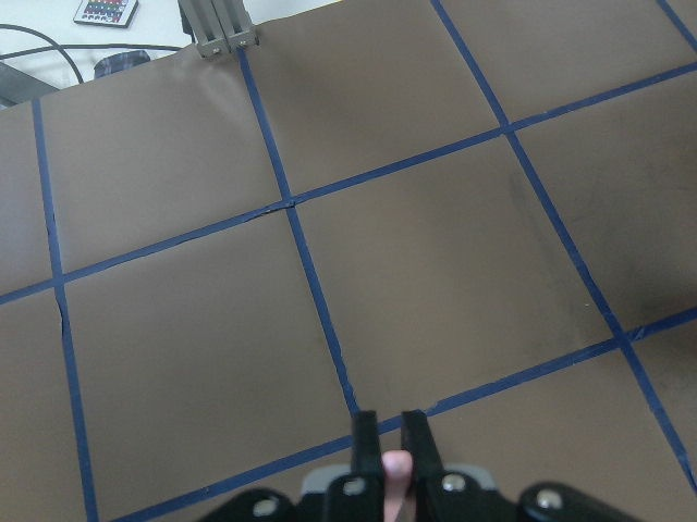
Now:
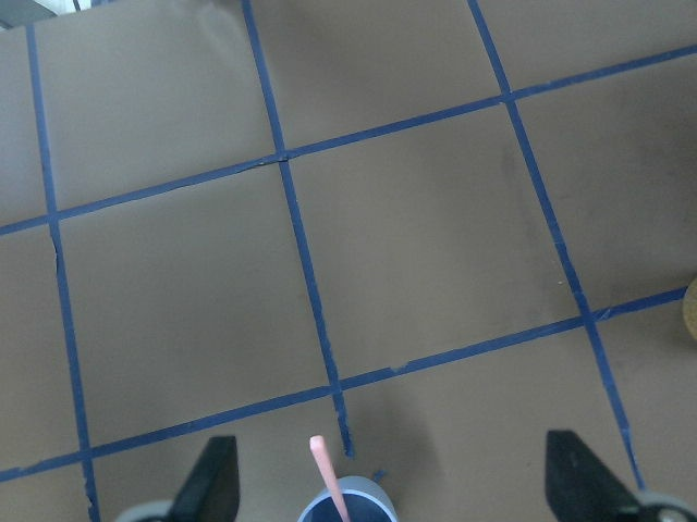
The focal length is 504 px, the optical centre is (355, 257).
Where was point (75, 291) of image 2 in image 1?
[81, 355]
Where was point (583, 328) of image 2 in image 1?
[619, 350]
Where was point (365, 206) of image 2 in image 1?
[377, 243]
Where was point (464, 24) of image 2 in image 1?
[456, 66]
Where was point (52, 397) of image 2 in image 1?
[57, 472]
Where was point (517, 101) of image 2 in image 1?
[517, 132]
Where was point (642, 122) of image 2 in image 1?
[643, 141]
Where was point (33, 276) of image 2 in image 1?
[37, 343]
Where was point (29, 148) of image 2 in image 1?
[35, 214]
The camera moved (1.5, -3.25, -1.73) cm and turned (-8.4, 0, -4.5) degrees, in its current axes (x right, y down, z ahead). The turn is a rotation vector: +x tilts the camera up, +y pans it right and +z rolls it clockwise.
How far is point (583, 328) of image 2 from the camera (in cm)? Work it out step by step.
In image 1: (619, 350)
Lens distortion: small
With the camera's turn undone = (619, 350) rotated by (8.4, 0, 4.5) degrees = (609, 295)
Disparity in y = 295 - 328 = -33 px
Pixels from centre = 295 - 257 = 38 px
Depth = (focal length * move down - pixels from centre * move ahead) / disparity = (504 * (-3.25) - 38 * (-1.73)) / (-33) = (-1638 - (-65.74)) / (-33) = -1572.26 / (-33) = 47.6 cm
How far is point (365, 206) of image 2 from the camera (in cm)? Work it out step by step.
In image 1: (377, 243)
Lens distortion: small
With the camera's turn undone = (377, 243) rotated by (8.4, 0, 4.5) degrees = (381, 170)
Disparity in y = 170 - 206 = -36 px
Pixels from centre = 170 - 257 = -87 px
Depth = (focal length * move down - pixels from centre * move ahead) / disparity = (504 * (-3.25) - (-87) * (-1.73)) / (-36) = (-1638 - 150.51) / (-36) = -1788.51 / (-36) = 49.7 cm
